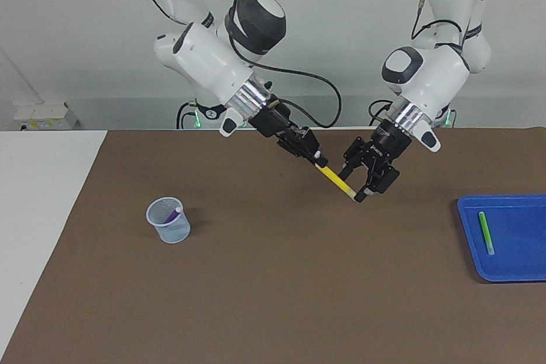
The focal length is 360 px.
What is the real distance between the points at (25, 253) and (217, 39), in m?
0.806
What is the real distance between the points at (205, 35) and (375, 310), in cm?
69.6
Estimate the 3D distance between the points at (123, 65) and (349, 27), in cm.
108.3
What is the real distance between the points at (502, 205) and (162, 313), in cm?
97.0
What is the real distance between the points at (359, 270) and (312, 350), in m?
0.230
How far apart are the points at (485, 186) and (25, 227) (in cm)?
133.2
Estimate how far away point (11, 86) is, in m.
1.761
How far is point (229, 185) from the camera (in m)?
1.099
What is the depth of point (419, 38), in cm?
115.1
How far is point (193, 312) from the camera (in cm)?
87.3
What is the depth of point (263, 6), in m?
0.628
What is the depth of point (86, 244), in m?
0.966
